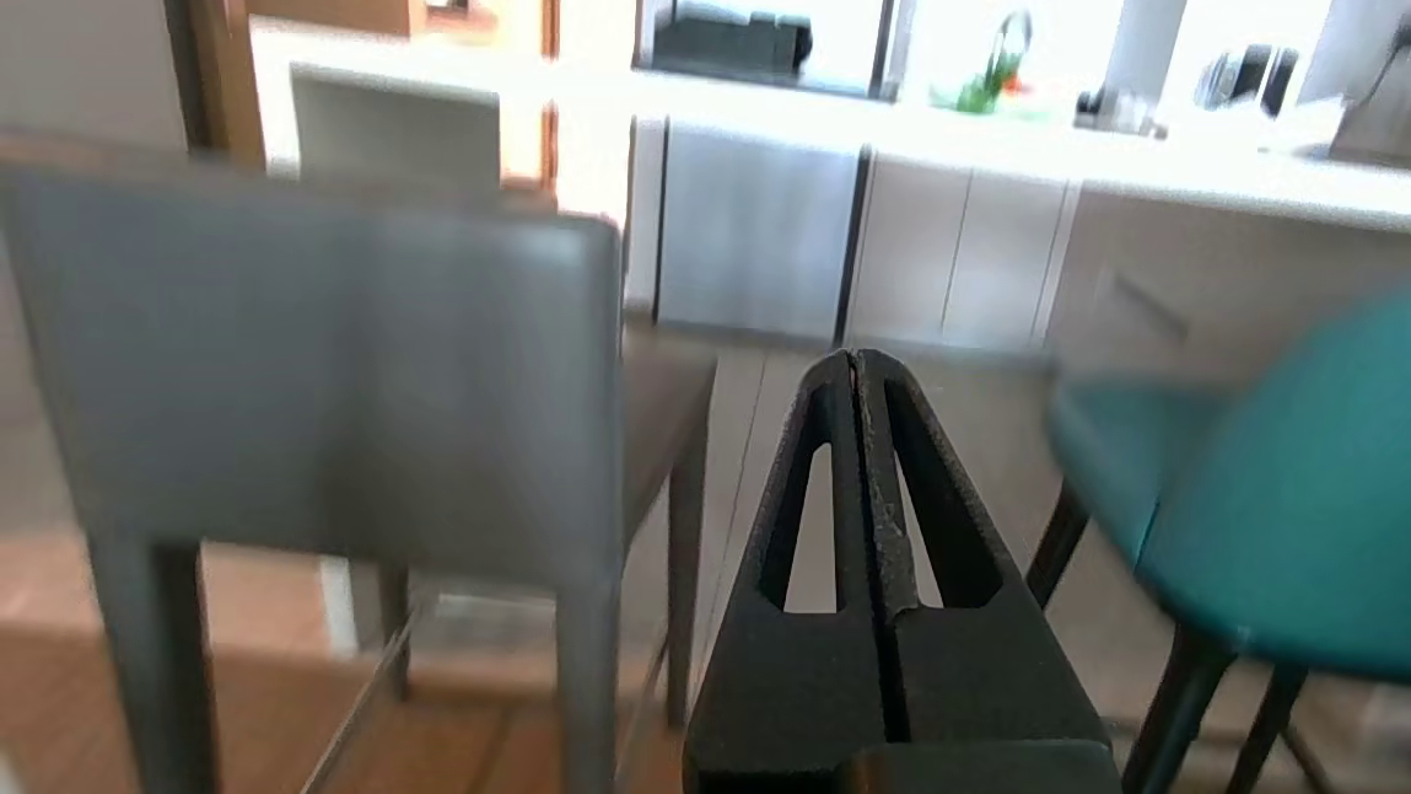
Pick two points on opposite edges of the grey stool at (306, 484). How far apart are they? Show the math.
Real size ≈ 35.9 cm
Edges: (69, 484), (624, 485)
Apparent size = √((624 − 69)² + (485 − 484)²) = 555 px
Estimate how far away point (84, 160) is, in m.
0.427
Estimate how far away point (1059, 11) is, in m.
2.823
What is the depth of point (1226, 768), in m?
1.178
